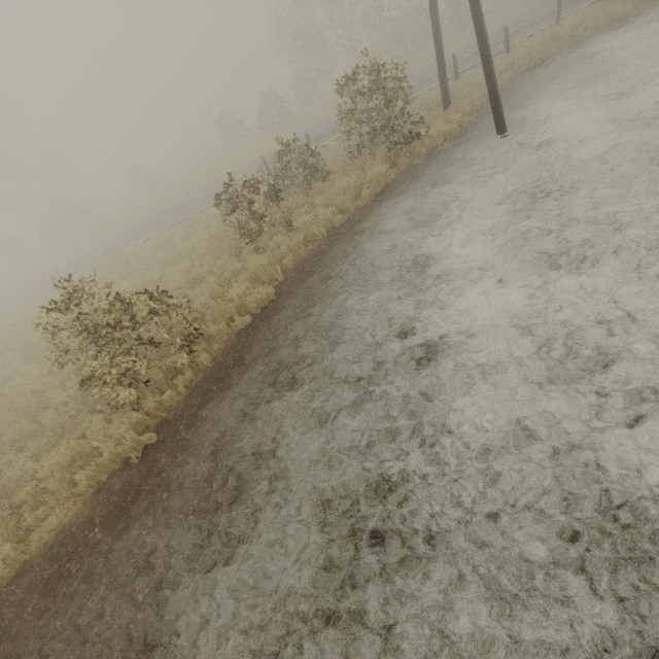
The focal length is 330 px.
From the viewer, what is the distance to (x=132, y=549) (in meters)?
4.62

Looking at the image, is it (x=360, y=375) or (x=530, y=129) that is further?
(x=530, y=129)

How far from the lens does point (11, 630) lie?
175 inches

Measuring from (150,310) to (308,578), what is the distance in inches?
210

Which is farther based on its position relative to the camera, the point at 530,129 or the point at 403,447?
the point at 530,129

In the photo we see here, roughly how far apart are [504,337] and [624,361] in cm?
135

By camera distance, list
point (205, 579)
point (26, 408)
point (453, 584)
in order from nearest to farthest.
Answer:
point (453, 584)
point (205, 579)
point (26, 408)

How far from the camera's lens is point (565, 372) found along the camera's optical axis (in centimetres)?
413

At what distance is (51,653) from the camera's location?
4031 millimetres

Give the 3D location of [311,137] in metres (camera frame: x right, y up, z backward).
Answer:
(-1.04, 11.13, -19.09)

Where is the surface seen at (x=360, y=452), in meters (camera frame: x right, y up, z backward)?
(0.42, -1.64, -4.38)

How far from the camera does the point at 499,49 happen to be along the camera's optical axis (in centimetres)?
1633

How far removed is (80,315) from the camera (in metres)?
6.00

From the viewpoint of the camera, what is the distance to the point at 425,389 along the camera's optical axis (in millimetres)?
4695

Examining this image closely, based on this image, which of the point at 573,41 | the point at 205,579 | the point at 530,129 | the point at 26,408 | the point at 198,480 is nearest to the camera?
the point at 205,579

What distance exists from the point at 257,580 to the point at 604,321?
543 cm

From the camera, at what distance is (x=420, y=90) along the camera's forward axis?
55.5 ft

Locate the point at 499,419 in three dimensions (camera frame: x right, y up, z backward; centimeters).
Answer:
(208, -110, -402)

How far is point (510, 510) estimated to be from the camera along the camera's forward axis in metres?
3.34

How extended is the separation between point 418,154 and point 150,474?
11747 mm

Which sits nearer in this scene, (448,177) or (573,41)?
(448,177)
